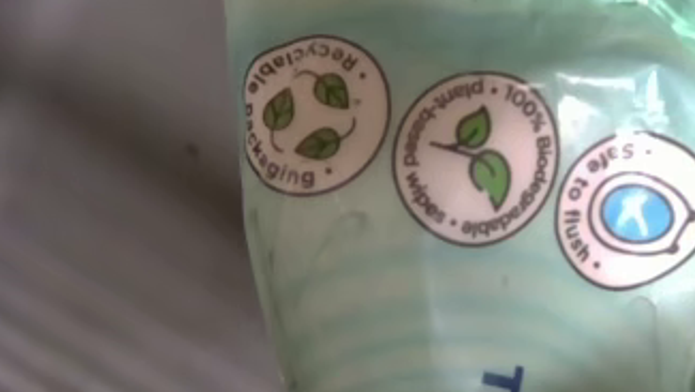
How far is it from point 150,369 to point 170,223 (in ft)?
0.150

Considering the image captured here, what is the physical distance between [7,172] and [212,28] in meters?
0.074

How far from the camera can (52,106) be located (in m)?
0.193

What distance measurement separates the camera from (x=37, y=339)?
0.702 feet

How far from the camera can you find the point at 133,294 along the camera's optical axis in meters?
0.202

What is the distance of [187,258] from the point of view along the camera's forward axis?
0.195 meters

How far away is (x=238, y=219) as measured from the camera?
0.188 m

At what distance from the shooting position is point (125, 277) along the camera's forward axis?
201mm

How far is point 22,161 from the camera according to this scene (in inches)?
7.84

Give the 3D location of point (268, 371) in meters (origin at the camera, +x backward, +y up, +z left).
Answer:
(-0.197, -0.049, 0.022)

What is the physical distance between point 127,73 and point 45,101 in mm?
25

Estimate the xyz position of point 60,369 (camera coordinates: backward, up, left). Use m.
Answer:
(-0.215, -0.052, 0.085)

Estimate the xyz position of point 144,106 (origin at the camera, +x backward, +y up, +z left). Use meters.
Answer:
(-0.186, 0.023, 0.052)

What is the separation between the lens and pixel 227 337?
0.649ft

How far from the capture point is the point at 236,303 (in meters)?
0.195
